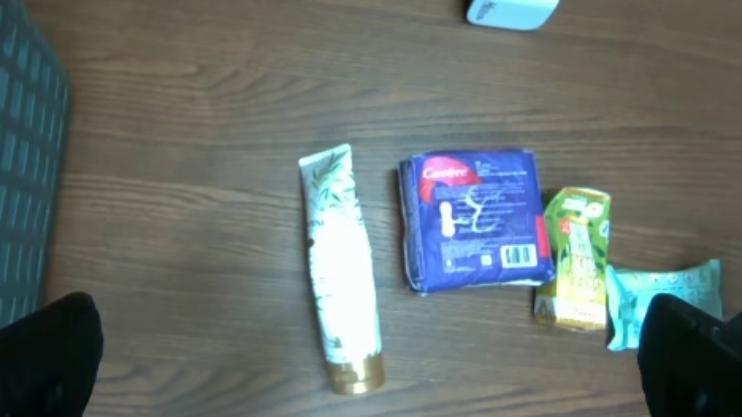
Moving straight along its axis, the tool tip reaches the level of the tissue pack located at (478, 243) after 30.0 cm.
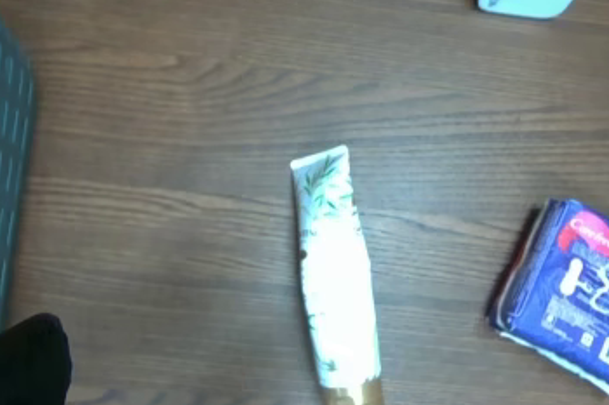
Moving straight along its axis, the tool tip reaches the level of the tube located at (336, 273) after 28.1 cm.
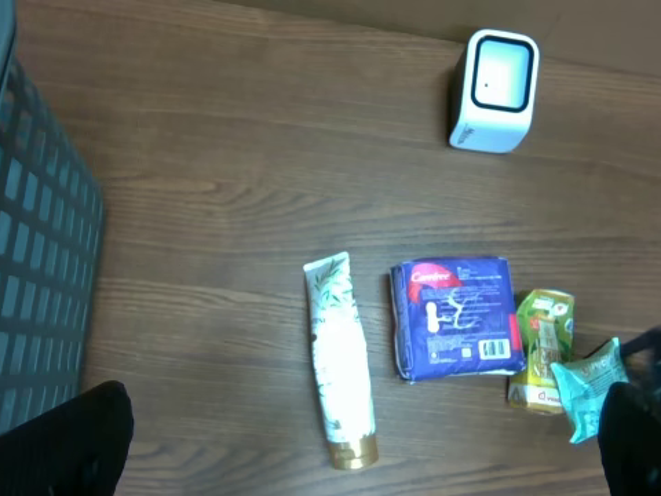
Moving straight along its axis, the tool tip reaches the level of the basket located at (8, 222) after 19.0 cm.
